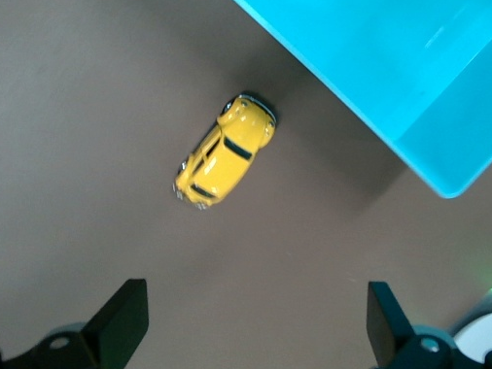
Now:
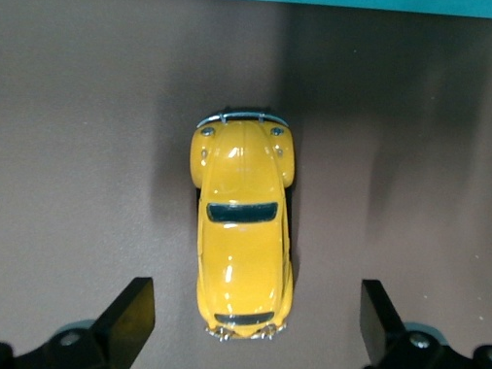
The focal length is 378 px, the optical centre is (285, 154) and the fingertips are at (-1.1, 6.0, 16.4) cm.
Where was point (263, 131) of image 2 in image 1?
[265, 119]
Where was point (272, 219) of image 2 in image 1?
[247, 160]
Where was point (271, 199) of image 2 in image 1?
[251, 150]
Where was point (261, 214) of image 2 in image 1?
[244, 154]
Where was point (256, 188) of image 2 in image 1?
[248, 142]
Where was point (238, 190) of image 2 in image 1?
[243, 138]
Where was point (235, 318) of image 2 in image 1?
[196, 188]
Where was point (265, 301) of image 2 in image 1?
[220, 190]
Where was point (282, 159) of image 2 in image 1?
[265, 137]
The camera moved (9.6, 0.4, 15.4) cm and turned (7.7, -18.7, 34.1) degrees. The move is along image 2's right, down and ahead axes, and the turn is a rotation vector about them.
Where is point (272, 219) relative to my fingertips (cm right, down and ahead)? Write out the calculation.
Same point in image 1: (247, 160)
Lens distortion: small
With the camera's turn undone = (247, 160) rotated by (-7.7, 18.7, -34.1) degrees = (391, 194)
Disparity in x = 391 - 272 = 119 px
Pixels from centre = 391 - 285 = 106 px
Depth = (focal length · move right - pixels from centre · move ahead) / disparity = (378 · 9.6 - 106 · 15.4) / 119 = (3628.8 - 1632.4) / 119 = 1996.4 / 119 = 16.8 cm
Right of the camera = (x - centre x) · depth / focal length = (272 - 285) · 16.8 / 378 = -0.6 cm
Down from the camera = (y - centre y) · depth / focal length = (219 - 154) · 16.8 / 378 = 2.9 cm
From the fingertips = (right, down, depth) - fingertips = (-0.6, 2.9, 16.8) - (-1.1, 6.0, 16.4) = (0.5, -3.1, 0.4) cm
Between the fingers? no
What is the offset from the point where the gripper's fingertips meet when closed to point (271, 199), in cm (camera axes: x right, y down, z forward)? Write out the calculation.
Same point in image 1: (251, 150)
Lens distortion: small
With the camera's turn undone = (251, 150) rotated by (-7.7, 18.7, -34.1) degrees = (388, 183)
Disparity in x = 388 - 271 = 117 px
Pixels from centre = 388 - 285 = 103 px
Depth = (focal length · move right - pixels from centre · move ahead) / disparity = (378 · 9.6 - 103 · 15.4) / 117 = (3628.8 - 1586.2) / 117 = 2042.6 / 117 = 17.5 cm
Right of the camera = (x - centre x) · depth / focal length = (271 - 285) · 17.5 / 378 = -0.6 cm
Down from the camera = (y - centre y) · depth / focal length = (199 - 154) · 17.5 / 378 = 2.1 cm
From the fingertips = (right, down, depth) - fingertips = (-0.6, 2.1, 17.5) - (-1.1, 6.0, 16.4) = (0.5, -3.9, 1.1) cm
Between the fingers? no
